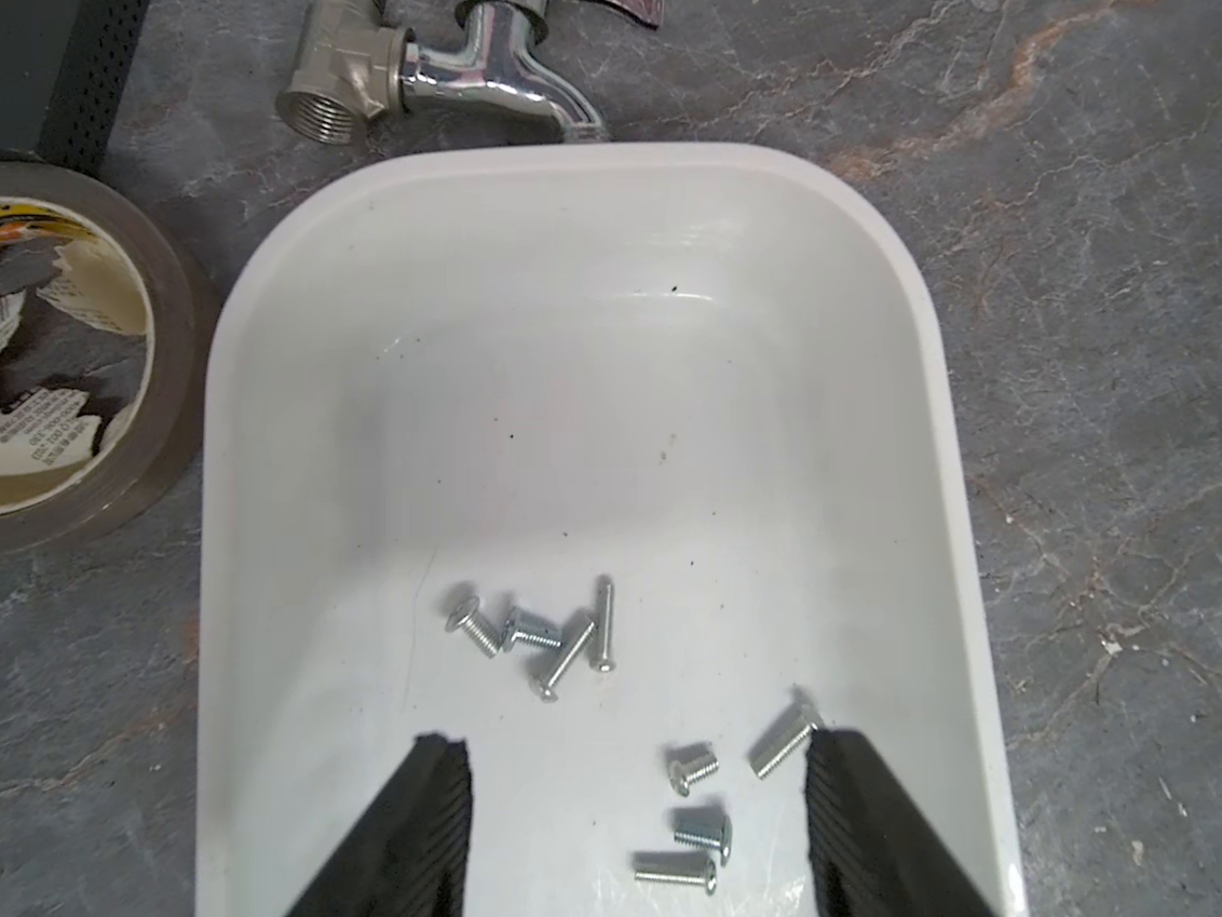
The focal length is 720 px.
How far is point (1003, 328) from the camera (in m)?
0.24
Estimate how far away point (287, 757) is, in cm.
16.4
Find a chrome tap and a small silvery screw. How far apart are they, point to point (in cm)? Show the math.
Chrome tap: at (369, 72), depth ≈ 21.2 cm
Small silvery screw: at (670, 868), depth ≈ 20.0 cm
Gap across the image ≈ 22.9 cm
Depth gap = 21.2 - 20.0 = 1.2 cm
Distance = sqrt(gap across the image^2 + depth gap^2) = sqrt(22.9^2 + 1.2^2) = 22.9 cm
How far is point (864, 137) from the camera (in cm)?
24.9
